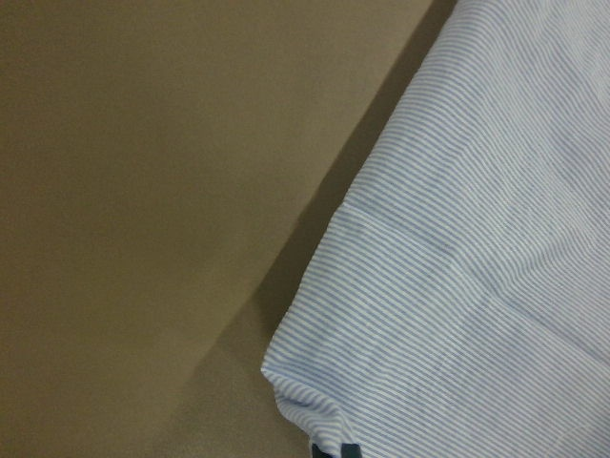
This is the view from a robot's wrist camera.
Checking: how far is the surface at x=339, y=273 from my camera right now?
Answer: Roughly 7.6 in.
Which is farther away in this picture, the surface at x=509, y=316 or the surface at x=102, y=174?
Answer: The surface at x=509, y=316.
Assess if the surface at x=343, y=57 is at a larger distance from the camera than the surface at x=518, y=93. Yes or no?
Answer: No.
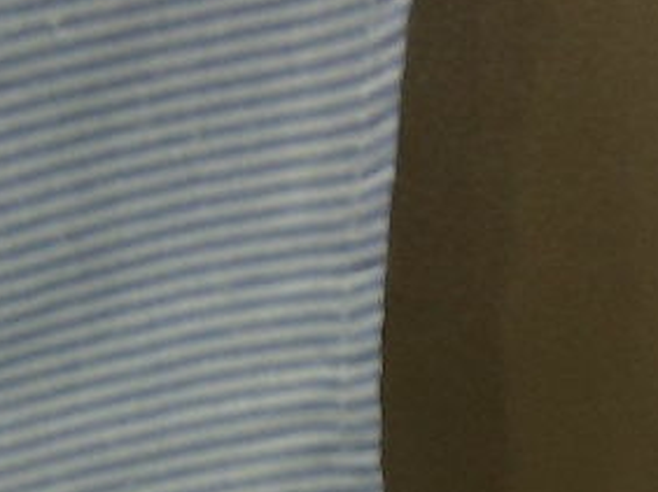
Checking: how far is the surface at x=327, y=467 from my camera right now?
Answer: Roughly 5.5 in.
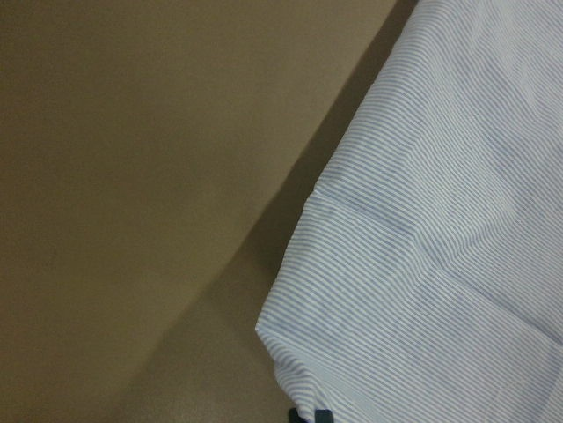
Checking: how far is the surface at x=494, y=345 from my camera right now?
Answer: Roughly 10.2 in.
